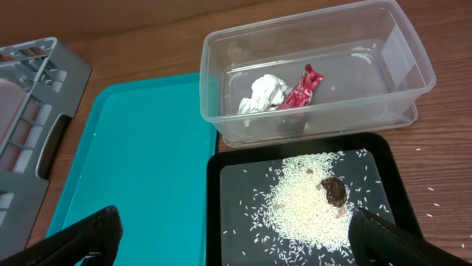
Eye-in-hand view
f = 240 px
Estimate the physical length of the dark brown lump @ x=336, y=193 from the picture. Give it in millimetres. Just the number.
43
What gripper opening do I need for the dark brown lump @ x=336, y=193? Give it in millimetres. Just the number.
25
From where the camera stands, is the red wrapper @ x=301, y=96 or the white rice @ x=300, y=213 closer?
white rice
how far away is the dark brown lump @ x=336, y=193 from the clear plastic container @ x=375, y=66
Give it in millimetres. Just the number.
260
